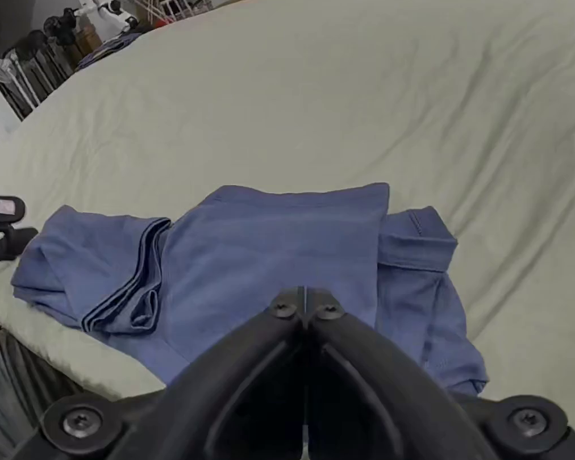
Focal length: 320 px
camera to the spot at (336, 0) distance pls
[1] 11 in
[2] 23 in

2

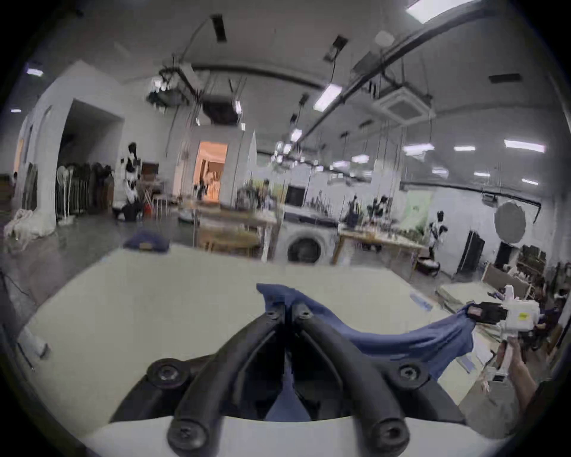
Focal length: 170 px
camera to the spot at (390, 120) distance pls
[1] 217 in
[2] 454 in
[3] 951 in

1

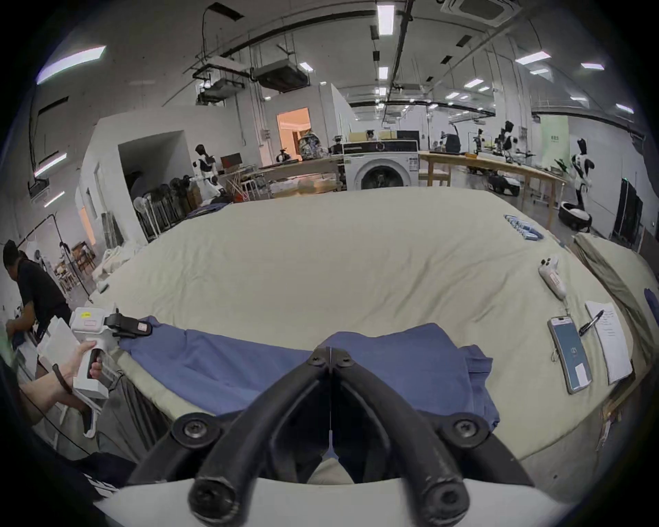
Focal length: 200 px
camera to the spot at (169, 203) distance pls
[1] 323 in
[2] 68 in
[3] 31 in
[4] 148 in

4

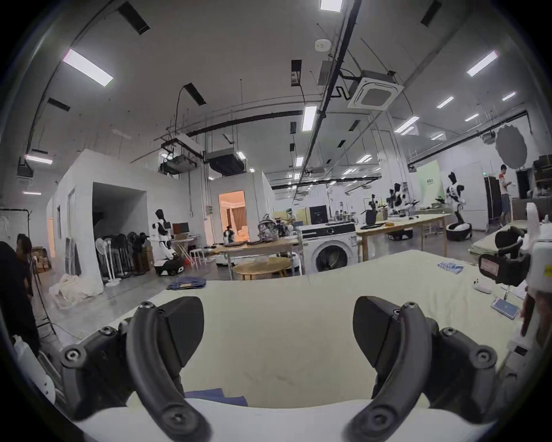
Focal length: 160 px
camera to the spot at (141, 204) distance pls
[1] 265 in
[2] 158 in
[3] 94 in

2

